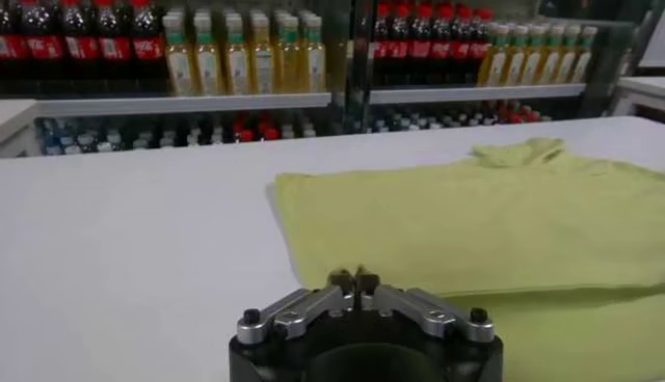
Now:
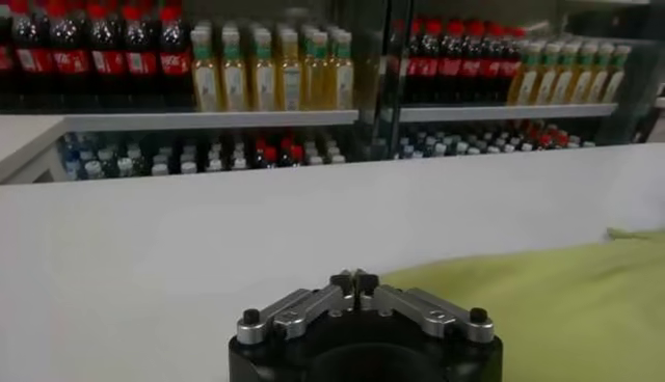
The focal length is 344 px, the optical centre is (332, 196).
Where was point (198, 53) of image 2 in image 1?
[171, 38]
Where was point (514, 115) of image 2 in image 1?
[485, 96]
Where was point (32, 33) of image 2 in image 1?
[5, 20]
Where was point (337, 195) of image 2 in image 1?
[285, 165]
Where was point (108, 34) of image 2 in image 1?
[81, 20]
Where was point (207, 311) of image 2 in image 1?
[153, 258]
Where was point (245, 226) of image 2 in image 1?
[197, 192]
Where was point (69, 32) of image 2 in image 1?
[41, 19]
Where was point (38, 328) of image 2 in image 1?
[5, 271]
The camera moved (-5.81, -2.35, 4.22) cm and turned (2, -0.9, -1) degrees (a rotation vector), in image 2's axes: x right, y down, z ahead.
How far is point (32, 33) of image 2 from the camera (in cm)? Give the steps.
In image 1: (5, 20)
Lens distortion: small
Without the rotation = (5, 20) rotated by (-2, 0.9, 1) degrees = (23, 32)
Shift in x = 23 - 32 = -9 px, too small to triangulate
Depth ≈ 72.5 cm
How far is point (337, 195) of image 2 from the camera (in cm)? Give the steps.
In image 1: (285, 165)
Lens distortion: small
Without the rotation = (285, 165) rotated by (-2, 0.9, 1) degrees = (291, 176)
Shift in x = 291 - 337 = -46 px
Pixels from centre = 291 - 332 = -41 px
Depth = (focal length · move right - pixels from centre · move ahead) / shift = (344 · (-5.81) - (-41) · 4.22) / (-46) = (-1998.64 - (-173.02)) / (-46) = -1825.62 / (-46) = 39.7 cm
